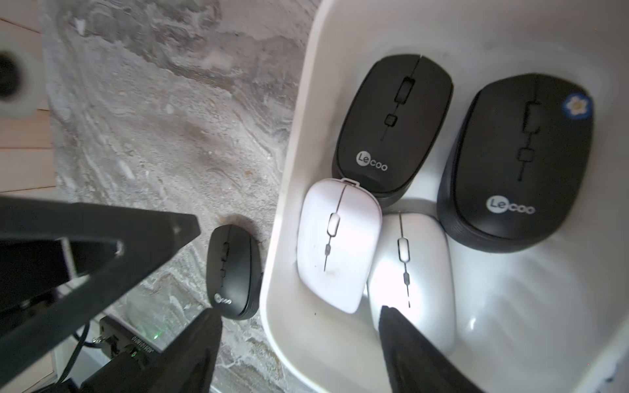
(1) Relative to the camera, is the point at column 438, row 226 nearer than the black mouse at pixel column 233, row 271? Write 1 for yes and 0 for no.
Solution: 1
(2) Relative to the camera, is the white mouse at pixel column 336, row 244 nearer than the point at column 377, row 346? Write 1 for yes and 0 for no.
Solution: 1
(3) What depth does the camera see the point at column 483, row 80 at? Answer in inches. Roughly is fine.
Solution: ~6 in
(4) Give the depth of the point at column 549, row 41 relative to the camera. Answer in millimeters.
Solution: ~127 mm
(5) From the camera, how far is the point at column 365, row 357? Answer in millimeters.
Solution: ~171 mm
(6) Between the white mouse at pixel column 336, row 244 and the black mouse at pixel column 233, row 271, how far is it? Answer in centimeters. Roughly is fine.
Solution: ~12 cm
